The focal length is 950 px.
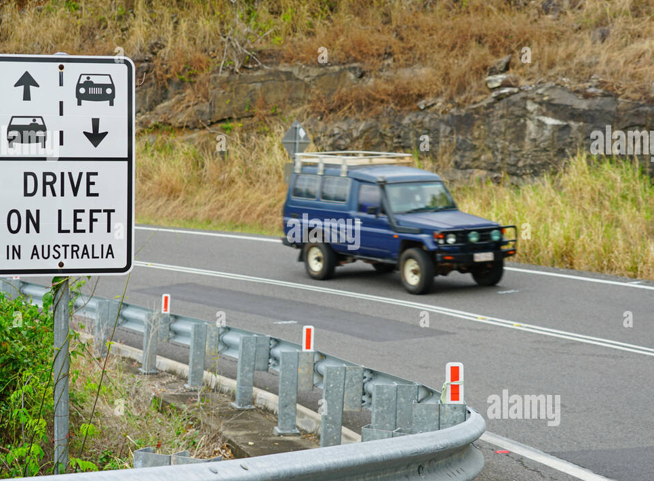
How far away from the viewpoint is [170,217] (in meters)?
25.4

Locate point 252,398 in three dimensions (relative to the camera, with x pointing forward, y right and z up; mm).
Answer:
(7909, -620, -1322)

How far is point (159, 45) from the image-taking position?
33815 mm

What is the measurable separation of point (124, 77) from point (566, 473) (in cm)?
435

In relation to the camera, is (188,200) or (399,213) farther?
(188,200)

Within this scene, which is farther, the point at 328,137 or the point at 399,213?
the point at 328,137

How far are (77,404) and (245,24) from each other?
91.6ft

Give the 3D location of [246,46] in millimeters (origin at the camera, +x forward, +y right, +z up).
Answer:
(32256, -2713, 6554)

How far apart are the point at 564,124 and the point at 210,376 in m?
16.9

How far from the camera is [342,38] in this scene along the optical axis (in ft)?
98.4

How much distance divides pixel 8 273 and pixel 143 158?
25.8 metres

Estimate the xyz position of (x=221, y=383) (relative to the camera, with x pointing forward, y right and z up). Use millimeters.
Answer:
(8226, -916, -1246)

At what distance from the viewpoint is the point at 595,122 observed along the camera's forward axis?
2299 centimetres

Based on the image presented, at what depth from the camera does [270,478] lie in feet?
10.5

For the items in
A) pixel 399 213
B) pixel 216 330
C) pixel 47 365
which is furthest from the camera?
pixel 399 213

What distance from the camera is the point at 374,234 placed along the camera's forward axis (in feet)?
49.4

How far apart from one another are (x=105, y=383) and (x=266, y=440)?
1.45m

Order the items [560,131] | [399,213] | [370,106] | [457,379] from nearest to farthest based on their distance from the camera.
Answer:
[457,379] → [399,213] → [560,131] → [370,106]

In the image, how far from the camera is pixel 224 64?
31908 mm

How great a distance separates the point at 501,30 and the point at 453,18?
2.26 meters

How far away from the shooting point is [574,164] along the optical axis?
21271 mm

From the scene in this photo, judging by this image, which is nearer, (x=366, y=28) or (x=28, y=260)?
(x=28, y=260)

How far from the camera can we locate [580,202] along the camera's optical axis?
19.6 meters
